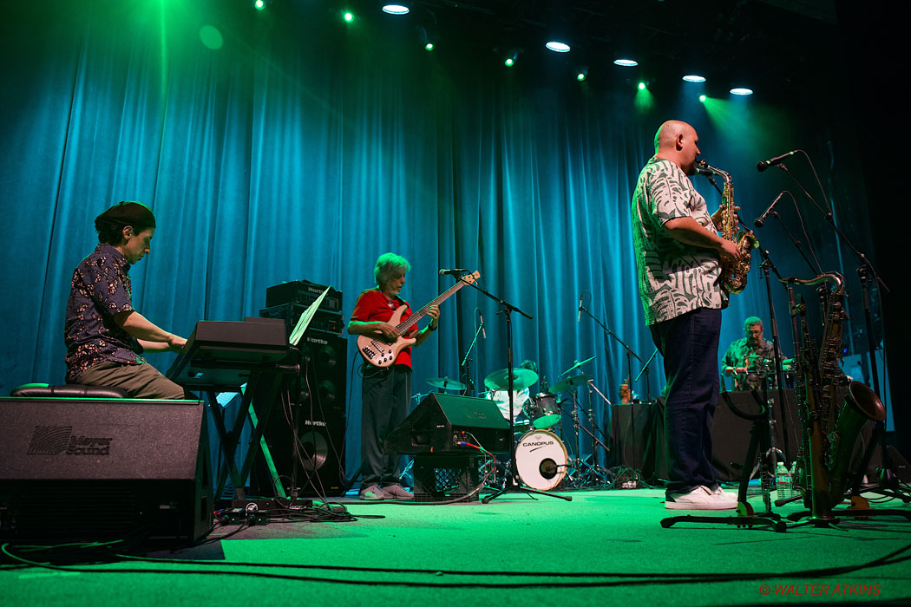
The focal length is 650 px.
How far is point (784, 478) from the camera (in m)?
4.426
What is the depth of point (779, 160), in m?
3.193
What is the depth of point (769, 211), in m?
3.467
